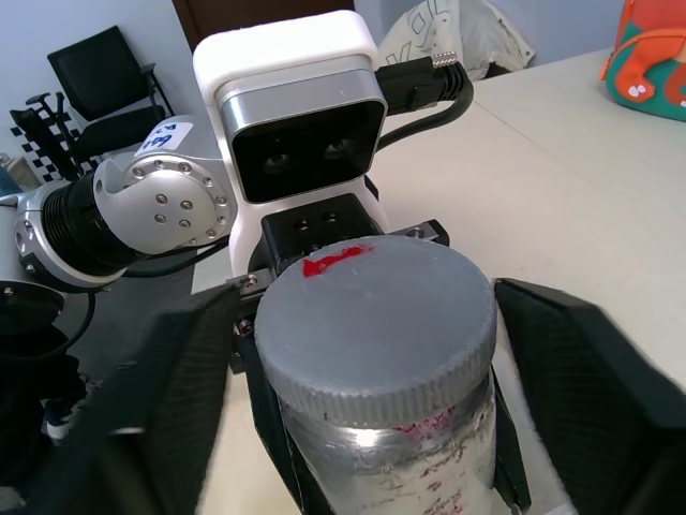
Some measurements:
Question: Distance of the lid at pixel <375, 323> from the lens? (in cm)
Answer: 8 centimetres

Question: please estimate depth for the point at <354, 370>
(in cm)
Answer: 7 centimetres

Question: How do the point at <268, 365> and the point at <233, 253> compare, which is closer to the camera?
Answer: the point at <268, 365>

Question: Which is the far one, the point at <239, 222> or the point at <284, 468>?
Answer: the point at <239, 222>

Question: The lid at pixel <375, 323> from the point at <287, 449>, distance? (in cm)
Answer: 5 centimetres

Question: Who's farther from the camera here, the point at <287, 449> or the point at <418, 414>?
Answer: the point at <287, 449>

